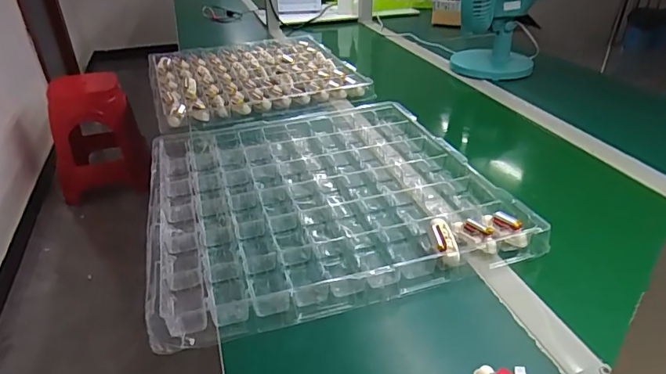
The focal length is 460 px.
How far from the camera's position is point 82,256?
5.826 feet

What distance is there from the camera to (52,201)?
1.972 m

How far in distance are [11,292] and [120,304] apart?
35.0cm

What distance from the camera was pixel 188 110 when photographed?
0.969 metres

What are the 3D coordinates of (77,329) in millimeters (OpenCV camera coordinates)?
(-796, 445, 1434)

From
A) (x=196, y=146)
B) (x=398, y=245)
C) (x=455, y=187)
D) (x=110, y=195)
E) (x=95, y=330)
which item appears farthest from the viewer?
(x=110, y=195)

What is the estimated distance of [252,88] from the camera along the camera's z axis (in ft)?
3.384

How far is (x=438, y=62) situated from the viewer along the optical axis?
1.247 metres

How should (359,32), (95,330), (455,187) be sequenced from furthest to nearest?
(359,32) → (95,330) → (455,187)

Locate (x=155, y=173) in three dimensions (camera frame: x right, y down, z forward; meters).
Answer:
(-0.271, -0.021, 0.703)

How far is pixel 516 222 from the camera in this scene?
57.8 cm

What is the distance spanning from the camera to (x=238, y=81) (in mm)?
1080

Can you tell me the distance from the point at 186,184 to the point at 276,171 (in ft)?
0.455

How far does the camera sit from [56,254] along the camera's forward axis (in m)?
1.785

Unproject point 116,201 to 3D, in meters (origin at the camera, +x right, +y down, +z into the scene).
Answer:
(-0.948, 0.063, 2.016)

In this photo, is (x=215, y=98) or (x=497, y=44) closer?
(x=215, y=98)

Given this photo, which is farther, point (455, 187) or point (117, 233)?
point (117, 233)

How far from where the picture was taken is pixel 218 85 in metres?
1.068

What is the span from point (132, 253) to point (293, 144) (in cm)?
124.2

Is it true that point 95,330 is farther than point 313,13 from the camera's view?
No

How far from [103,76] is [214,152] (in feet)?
5.335

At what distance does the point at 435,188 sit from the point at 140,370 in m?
1.049

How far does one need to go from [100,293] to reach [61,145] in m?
0.946
